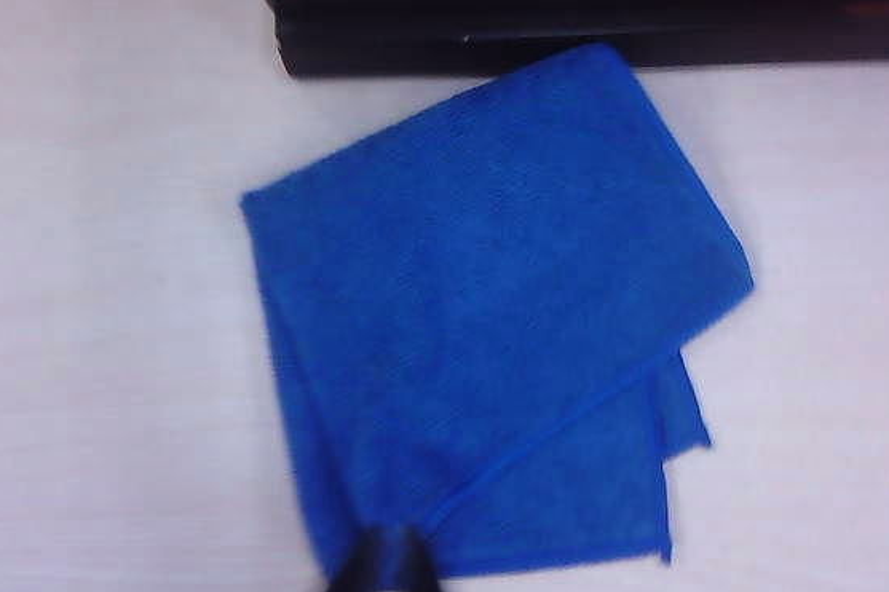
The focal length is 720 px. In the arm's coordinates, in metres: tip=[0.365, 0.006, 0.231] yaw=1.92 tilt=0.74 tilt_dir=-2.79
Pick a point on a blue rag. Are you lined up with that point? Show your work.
Blue rag: pixel (490, 326)
Spot straight below the gripper: (442, 440)
Offset right in the picture ≈ 0.018 m
Offset up in the picture ≈ 0.043 m
Picture right, in the arm's axes = (cos(yaw), sin(yaw)) = (cos(1.92), sin(1.92)) = (-0.342, 0.940)
Picture up, in the arm's axes = (-sin(yaw), cos(yaw)) = (-0.940, -0.342)
Move = offset right × picture right + offset up × picture up = 0.018 × (-0.342, 0.940) + 0.043 × (-0.940, -0.342) = (-0.047, 0.002) m
Target = tip + move = (0.365, 0.006) + (-0.047, 0.002) = (0.318, 0.008) m
Distance to move = √((-0.047)² + 0.002²) = 0.047 m
Lined up (within 0.02 m)? 0.047 ≥ 0.02, so no
